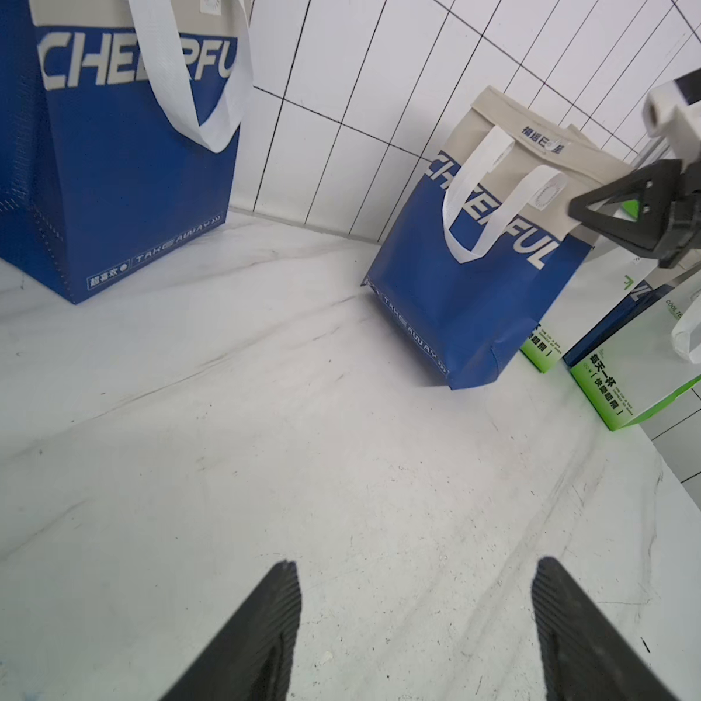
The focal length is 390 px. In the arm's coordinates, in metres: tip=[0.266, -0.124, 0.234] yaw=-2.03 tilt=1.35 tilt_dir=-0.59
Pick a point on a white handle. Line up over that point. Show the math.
White handle: at (160, 35)
Spot straight below the gripper: below the picture
Error right in the picture ≈ -0.174 m
Error up in the picture ≈ 0.287 m
Picture right, in the arm's axes = (cos(yaw), sin(yaw)) = (cos(-2.03), sin(-2.03)) = (-0.443, -0.896)
Picture up, in the arm's axes = (-sin(yaw), cos(yaw)) = (0.896, -0.443)
Move = error right × picture right + error up × picture up = -0.174 × (-0.443, -0.896) + 0.287 × (0.896, -0.443) = (0.334, 0.029) m
Goal = tip + move = (0.266, -0.124) + (0.334, 0.029) = (0.600, -0.095) m
Distance to move = √(0.334² + 0.029²) = 0.335 m
Lined up before the move (within 0.02 m)? 0.335 ≥ 0.02, so no
